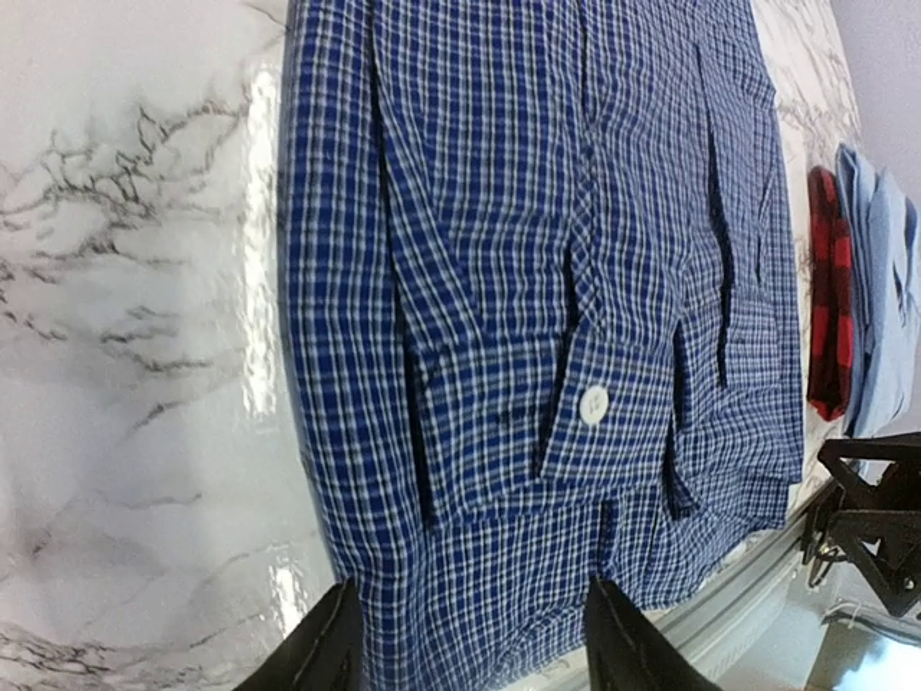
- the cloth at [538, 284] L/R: right
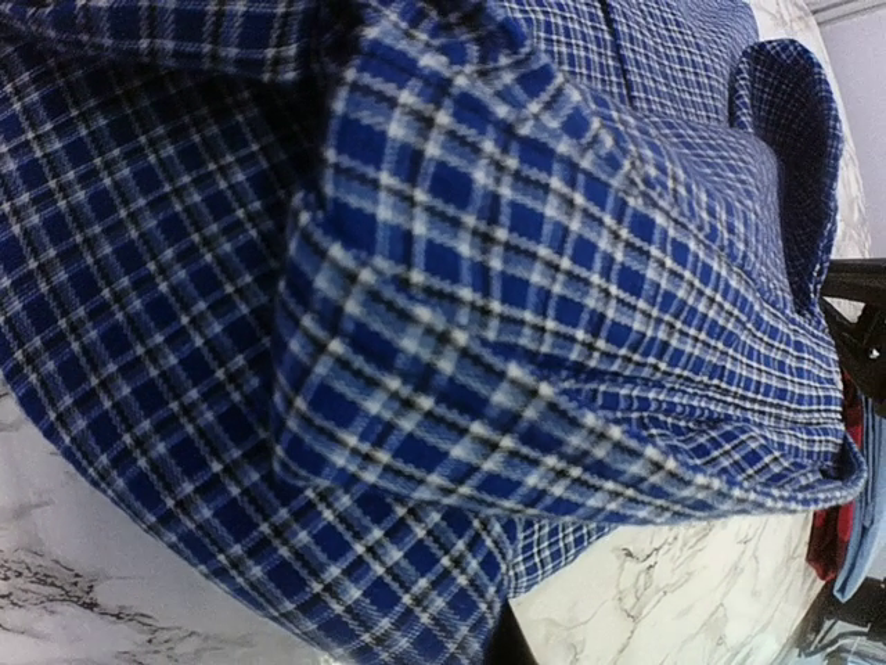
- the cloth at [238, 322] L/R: left
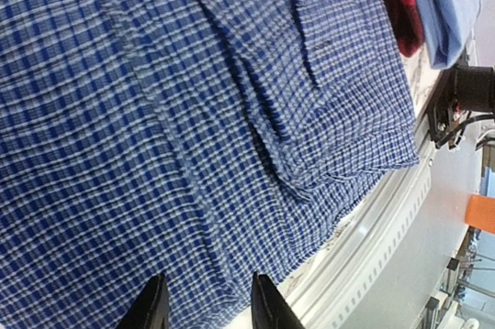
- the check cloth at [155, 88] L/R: left
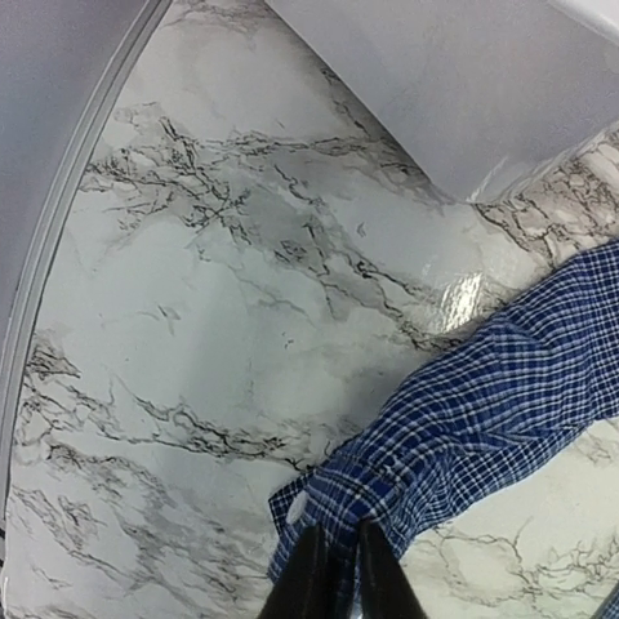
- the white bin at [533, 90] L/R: right
